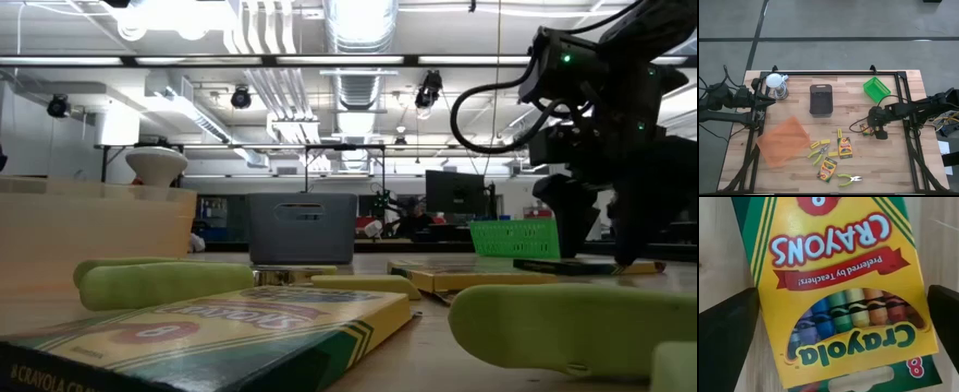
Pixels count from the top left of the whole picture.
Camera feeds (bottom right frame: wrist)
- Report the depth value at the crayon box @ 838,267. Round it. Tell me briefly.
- I'd estimate 10 centimeters.
